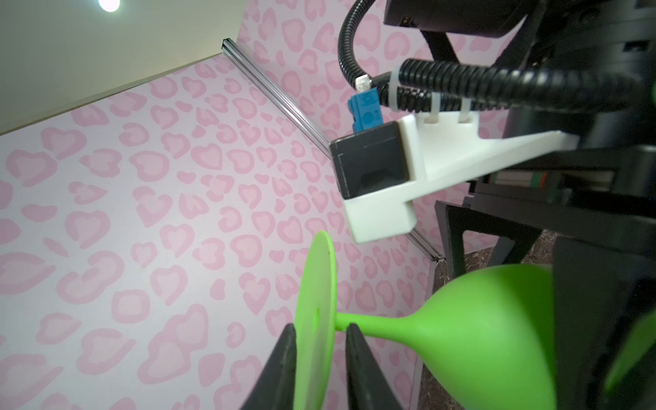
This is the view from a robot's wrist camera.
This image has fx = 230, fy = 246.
Q1. Is it the case that the spot at (463, 369) is closer to the camera than the spot at (561, 238)? Answer yes or no.
A1. no

Q2. Range to the spot at (518, 253)?
A2. Looks like 15.9 centimeters.

Q3. Does the spot at (159, 242) lie beyond 70 centimeters of the camera? Answer yes or no.
A3. no

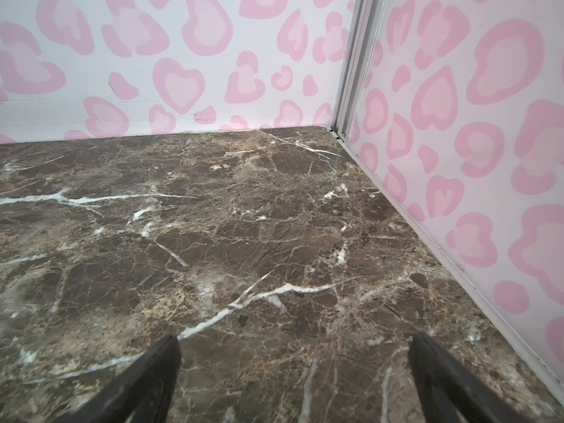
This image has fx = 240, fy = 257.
Q4. Is it the case that the spot at (83, 352) is closer to the camera than the spot at (146, 402)? Answer yes or no.
A4. no

Q5. Range to the spot at (428, 220)?
A5. Looks like 34.1 centimeters.

Q6. Does the spot at (391, 160) lie beyond 20 centimeters of the camera? Answer yes or no.
A6. yes

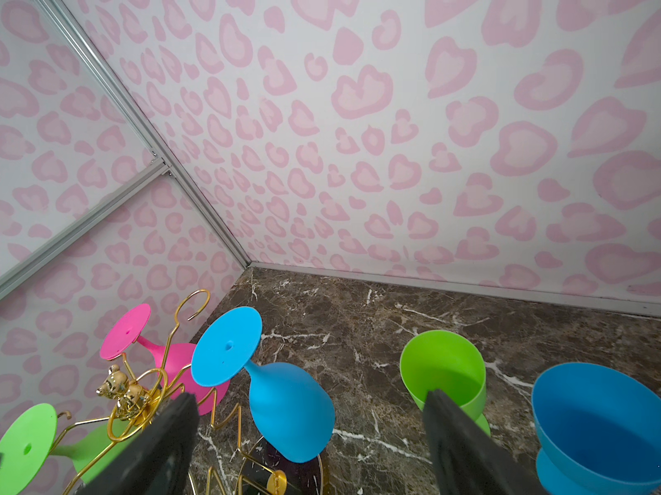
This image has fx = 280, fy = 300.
Q7. Is it the case that the spot at (213, 21) is closer to the camera than the spot at (24, 52)? Answer yes or no.
A7. yes

Q8. Range to the spot at (234, 181)?
A8. Looks like 71.5 centimeters.

Q9. Does the spot at (590, 337) lie beyond 66 centimeters of the camera? Answer yes or no.
A9. no

